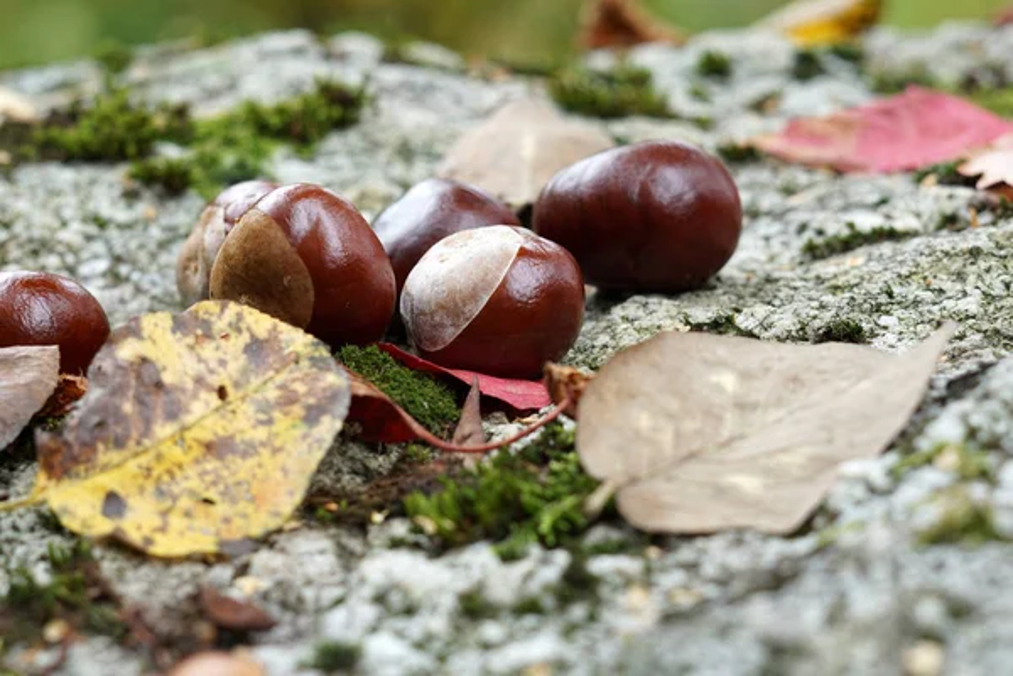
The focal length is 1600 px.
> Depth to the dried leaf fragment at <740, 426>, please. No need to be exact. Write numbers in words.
Twenty-three centimetres
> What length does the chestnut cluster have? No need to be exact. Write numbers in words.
Ten centimetres
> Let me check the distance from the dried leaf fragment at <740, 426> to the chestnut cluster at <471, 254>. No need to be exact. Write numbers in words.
Seven centimetres
